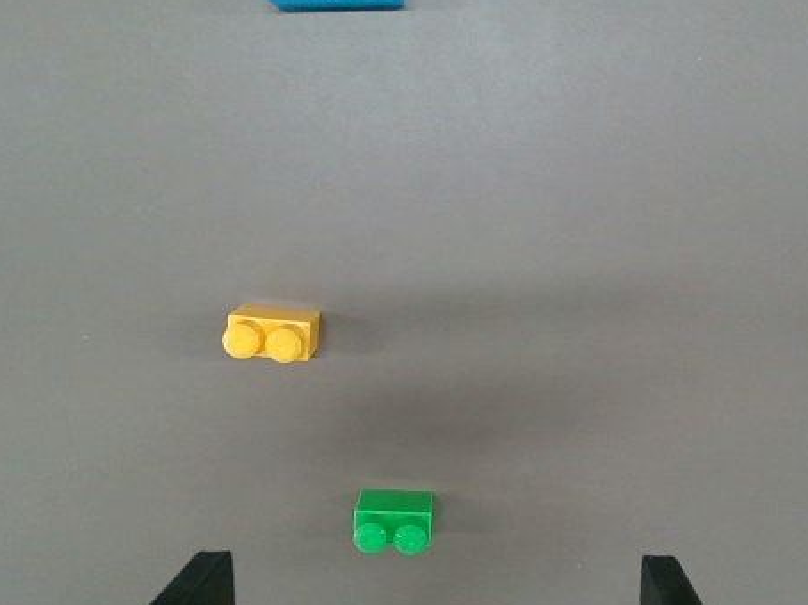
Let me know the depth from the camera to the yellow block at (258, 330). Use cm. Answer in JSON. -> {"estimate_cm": 51.9}
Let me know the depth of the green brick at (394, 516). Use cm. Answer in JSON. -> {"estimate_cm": 56.1}
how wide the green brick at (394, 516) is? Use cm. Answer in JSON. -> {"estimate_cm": 6.2}
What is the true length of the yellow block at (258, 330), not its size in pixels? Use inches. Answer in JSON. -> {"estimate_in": 2.6}
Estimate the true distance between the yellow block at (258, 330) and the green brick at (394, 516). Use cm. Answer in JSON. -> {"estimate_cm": 18.6}
